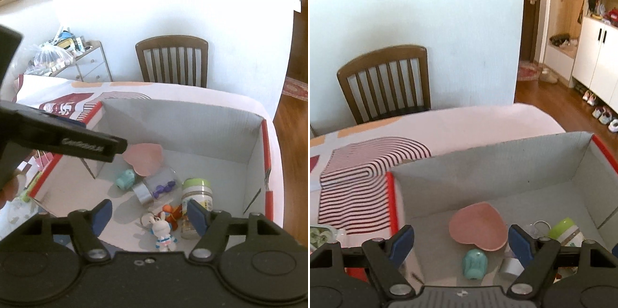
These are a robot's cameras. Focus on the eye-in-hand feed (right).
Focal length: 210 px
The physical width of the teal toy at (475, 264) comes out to 3.1 cm.
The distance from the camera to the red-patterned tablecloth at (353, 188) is 31.8 cm.
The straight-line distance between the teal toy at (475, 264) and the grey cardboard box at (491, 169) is 11.7 cm.
